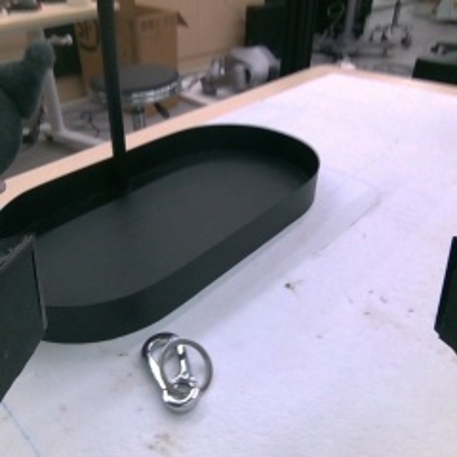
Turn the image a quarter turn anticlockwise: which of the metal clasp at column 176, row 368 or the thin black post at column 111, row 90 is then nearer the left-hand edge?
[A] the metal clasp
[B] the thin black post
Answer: [B] the thin black post
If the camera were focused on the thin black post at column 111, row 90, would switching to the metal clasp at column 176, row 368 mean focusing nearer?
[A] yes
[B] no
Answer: [A] yes
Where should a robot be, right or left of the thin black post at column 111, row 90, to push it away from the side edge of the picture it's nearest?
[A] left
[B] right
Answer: [A] left
